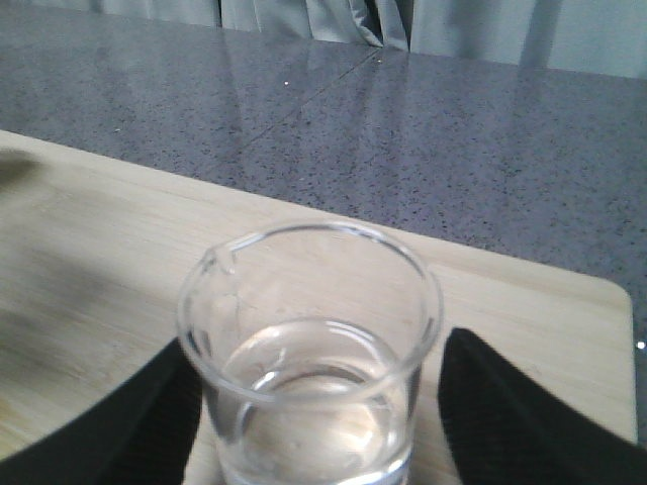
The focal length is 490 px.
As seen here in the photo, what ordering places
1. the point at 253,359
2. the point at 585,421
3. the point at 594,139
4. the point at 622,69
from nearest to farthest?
1. the point at 585,421
2. the point at 253,359
3. the point at 594,139
4. the point at 622,69

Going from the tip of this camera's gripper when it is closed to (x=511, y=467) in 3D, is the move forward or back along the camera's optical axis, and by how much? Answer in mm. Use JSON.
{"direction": "back", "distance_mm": 38}

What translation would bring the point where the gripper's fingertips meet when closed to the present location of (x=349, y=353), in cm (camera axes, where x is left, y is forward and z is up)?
(-0.5, 2.2, -0.2)

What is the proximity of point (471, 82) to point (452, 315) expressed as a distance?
306 millimetres

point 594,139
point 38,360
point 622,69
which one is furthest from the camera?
point 622,69

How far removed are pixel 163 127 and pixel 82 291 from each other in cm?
19.2

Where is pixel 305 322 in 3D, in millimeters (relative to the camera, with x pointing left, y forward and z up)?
(6, 148, -27)

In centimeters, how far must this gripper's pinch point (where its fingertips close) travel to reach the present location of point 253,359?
2.5

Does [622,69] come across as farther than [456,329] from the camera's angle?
Yes

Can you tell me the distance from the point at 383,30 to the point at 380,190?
28.5cm

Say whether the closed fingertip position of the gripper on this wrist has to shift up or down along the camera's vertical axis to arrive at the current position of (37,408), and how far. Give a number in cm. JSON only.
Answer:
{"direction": "down", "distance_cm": 1.8}

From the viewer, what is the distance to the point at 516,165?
30.0 centimetres

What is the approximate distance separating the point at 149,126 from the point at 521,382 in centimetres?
32.2

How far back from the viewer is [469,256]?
7.76 inches

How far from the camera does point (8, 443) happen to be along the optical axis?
133 mm

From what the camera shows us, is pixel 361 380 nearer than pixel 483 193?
Yes

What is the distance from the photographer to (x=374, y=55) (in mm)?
488

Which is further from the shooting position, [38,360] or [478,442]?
[38,360]

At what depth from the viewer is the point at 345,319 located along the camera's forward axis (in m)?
0.166

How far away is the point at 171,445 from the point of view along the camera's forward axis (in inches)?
3.59

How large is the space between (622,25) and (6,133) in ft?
1.561

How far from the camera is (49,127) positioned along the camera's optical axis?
0.348 metres

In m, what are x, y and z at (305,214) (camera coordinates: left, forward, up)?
(0.010, 0.222, 0.008)

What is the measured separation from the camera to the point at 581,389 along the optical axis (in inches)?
5.72

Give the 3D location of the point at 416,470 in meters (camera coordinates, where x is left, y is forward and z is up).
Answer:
(-0.022, 0.125, -0.060)

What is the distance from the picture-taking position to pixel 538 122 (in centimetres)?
35.1
